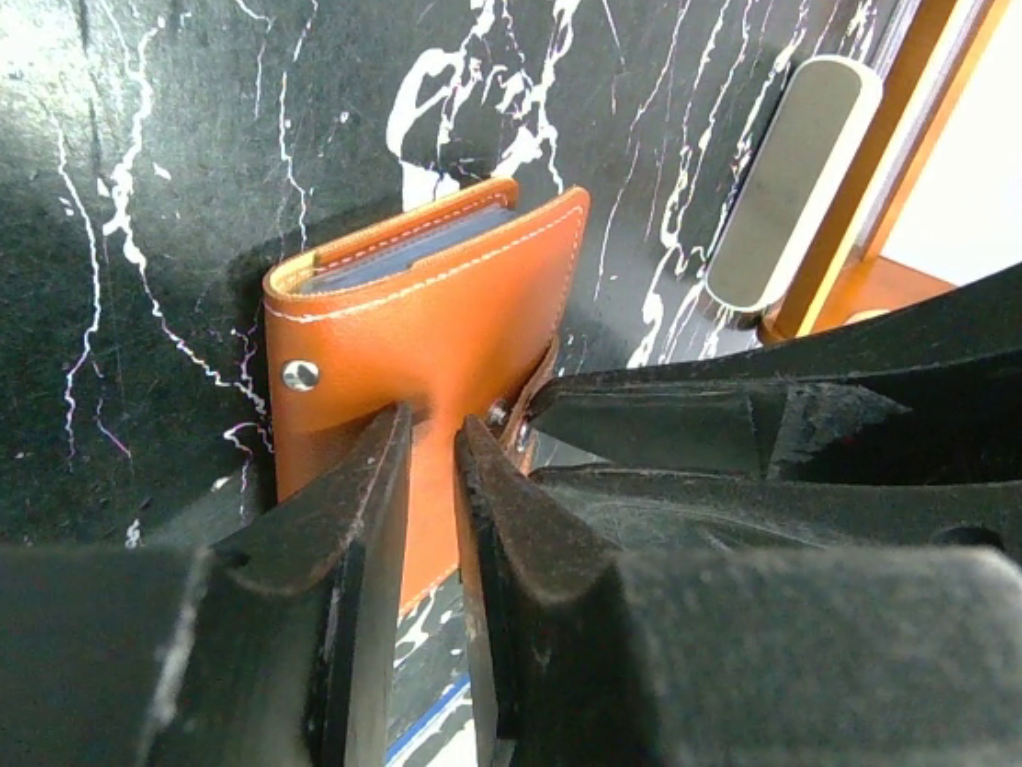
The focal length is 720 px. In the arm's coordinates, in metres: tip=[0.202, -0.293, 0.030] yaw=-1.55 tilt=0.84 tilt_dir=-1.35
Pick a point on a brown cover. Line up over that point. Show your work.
Brown cover: pixel (451, 335)
Going straight down, the gripper lands at: (421, 418)
Error right in the image ≈ 0.008 m
Error up in the image ≈ 0.018 m
Image right, in the arm's axes = (cos(yaw), sin(yaw)) = (cos(-1.55), sin(-1.55)) = (0.021, -1.000)
Image up, in the arm's axes = (-sin(yaw), cos(yaw)) = (1.000, 0.021)
Move = error right × image right + error up × image up = 0.008 × (0.021, -1.000) + 0.018 × (1.000, 0.021) = (0.018, -0.008) m
Goal = tip + move = (0.202, -0.293) + (0.018, -0.008) = (0.220, -0.301) m
Length of the move = √(0.018² + (-0.008)²) = 0.01970 m
Already lined up (within 0.02 m)? 0.01970 < 0.02, so yes
